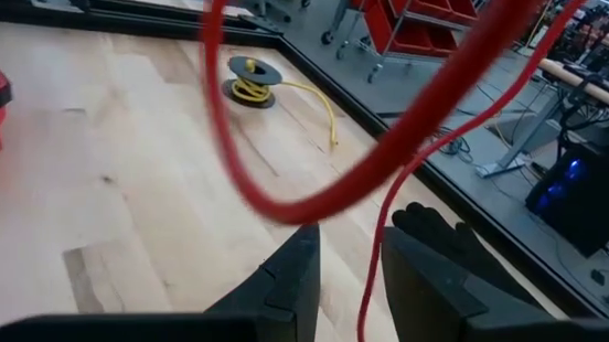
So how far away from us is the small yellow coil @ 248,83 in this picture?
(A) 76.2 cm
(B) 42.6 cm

(B)

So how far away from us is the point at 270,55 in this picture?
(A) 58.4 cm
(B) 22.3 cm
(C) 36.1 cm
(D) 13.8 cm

(A)

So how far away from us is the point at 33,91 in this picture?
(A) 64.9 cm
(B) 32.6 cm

(B)

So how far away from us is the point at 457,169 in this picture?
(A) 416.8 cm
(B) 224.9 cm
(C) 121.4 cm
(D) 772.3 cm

(B)

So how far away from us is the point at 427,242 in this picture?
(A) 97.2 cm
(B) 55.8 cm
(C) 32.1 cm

(C)

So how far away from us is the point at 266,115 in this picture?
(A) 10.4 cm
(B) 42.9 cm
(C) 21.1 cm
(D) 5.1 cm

(B)

